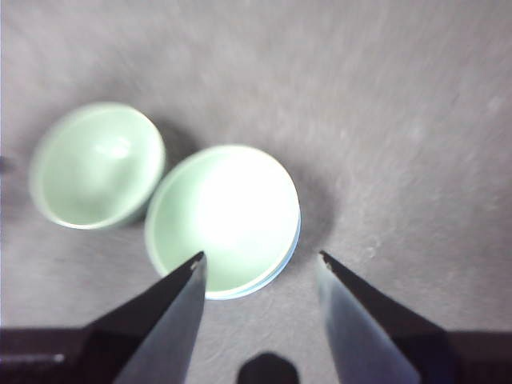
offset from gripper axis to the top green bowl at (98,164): left: 183 millimetres, down: 47 millimetres
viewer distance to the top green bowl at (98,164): 406 millimetres
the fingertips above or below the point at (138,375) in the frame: above
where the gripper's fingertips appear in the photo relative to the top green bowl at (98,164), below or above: below
